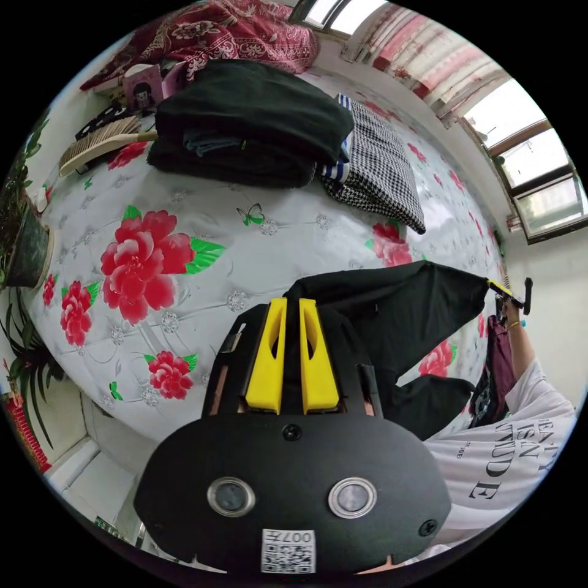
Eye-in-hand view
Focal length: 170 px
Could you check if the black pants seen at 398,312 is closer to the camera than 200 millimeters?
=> No
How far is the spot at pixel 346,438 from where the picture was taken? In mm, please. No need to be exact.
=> 44
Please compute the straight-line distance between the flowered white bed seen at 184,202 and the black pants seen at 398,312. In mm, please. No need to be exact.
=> 490
